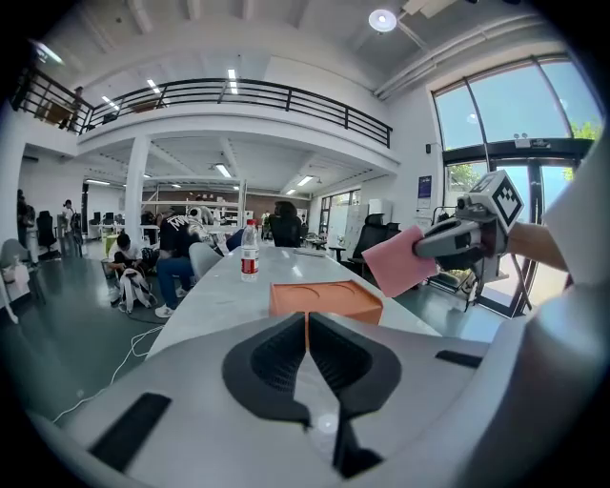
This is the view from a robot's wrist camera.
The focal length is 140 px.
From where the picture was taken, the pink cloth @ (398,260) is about 0.2 meters away.
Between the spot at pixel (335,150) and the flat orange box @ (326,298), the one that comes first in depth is the flat orange box @ (326,298).
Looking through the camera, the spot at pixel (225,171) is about 3.4 meters away.
